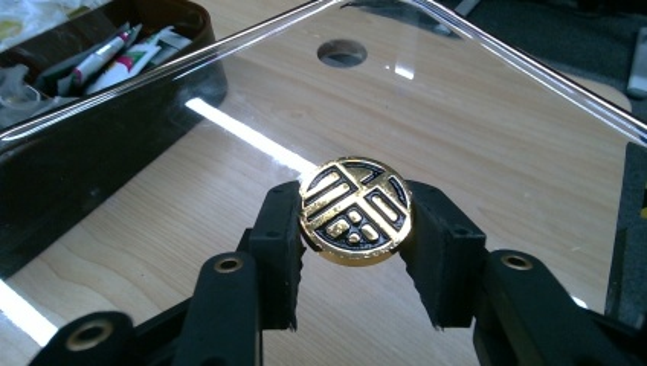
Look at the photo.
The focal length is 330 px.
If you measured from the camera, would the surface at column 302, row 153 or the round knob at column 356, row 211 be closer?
the round knob at column 356, row 211
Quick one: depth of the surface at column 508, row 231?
215 millimetres
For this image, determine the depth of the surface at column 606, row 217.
220 millimetres
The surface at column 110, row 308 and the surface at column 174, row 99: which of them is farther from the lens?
the surface at column 174, row 99
